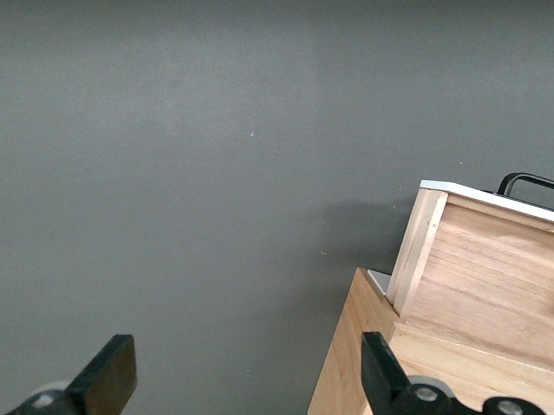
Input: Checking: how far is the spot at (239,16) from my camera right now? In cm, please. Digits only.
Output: 54.1
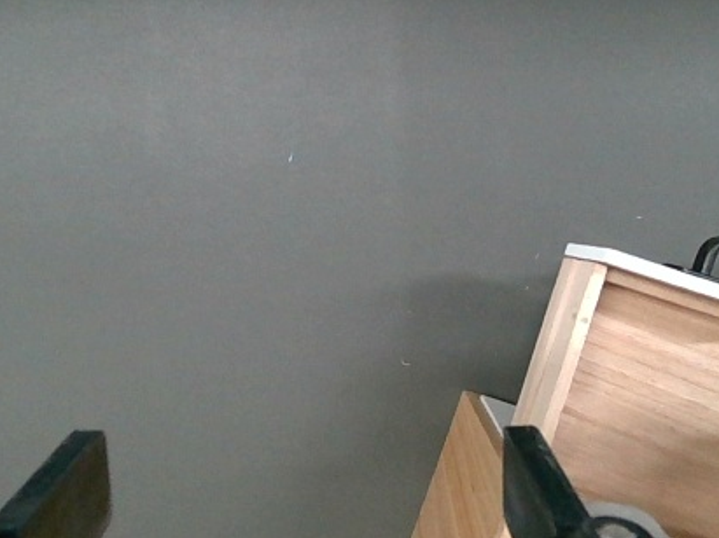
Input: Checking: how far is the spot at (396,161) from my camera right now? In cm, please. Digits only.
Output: 58.1
